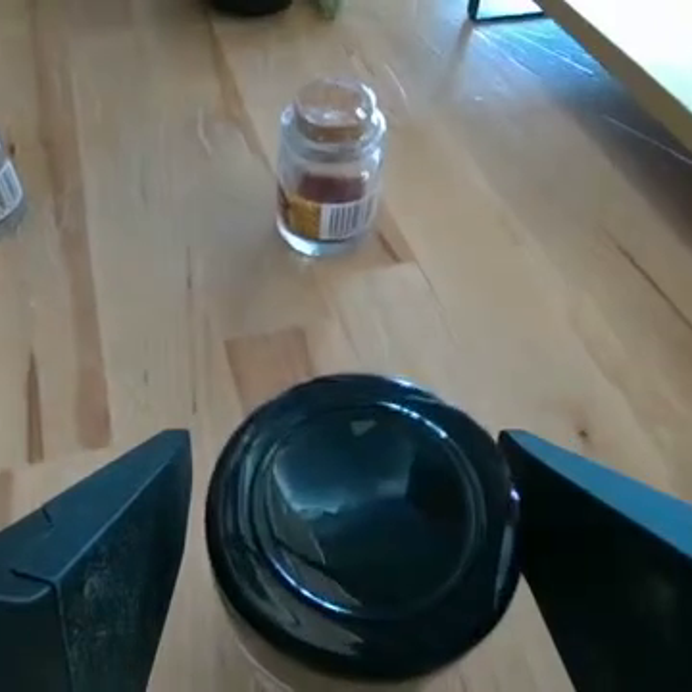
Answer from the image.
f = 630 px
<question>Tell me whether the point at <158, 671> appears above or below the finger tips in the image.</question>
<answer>below</answer>
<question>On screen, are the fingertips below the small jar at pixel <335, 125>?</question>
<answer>yes</answer>
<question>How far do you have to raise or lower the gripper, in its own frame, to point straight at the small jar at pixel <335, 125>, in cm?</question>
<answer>5.2 cm up</answer>
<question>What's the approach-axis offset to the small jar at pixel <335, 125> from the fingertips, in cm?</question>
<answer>13.9 cm</answer>
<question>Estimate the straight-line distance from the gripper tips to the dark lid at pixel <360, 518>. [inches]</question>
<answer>1.0 in</answer>
